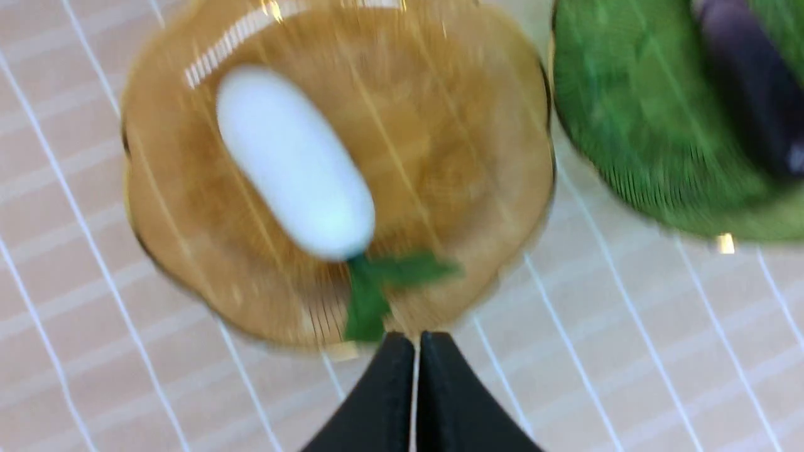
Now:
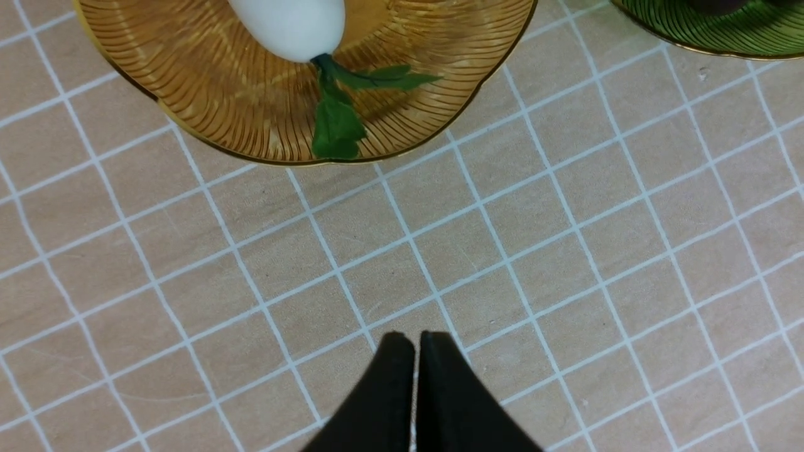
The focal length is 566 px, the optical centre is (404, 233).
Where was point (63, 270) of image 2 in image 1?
[106, 451]
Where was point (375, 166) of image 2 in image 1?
hidden
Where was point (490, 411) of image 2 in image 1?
on the gripper
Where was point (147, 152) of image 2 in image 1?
[189, 335]
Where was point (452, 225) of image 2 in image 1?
hidden
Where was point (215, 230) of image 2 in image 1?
[250, 408]
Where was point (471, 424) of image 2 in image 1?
on the gripper
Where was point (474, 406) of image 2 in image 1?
on the gripper
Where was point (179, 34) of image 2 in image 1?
[222, 226]
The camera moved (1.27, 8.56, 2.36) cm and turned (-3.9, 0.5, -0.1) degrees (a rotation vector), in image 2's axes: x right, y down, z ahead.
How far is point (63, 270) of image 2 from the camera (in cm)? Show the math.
Same point in image 1: (106, 451)
Lens distortion: small
Corrected for the turn = (106, 451) rotated by (3.9, -0.5, 0.1) degrees = (106, 408)
Shift in y = 408 - 270 = 138 px
Pixels from centre = 408 - 233 = 175 px
Depth = (focal length * move down - pixels from centre * move ahead) / shift = (566 * 8.56 - 175 * 2.36) / 138 = (4844.96 - 413) / 138 = 4431.96 / 138 = 32.1 cm
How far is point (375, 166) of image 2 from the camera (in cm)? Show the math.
Same point in image 1: hidden, so can't triangulate
Estimated depth ~ 34.0 cm
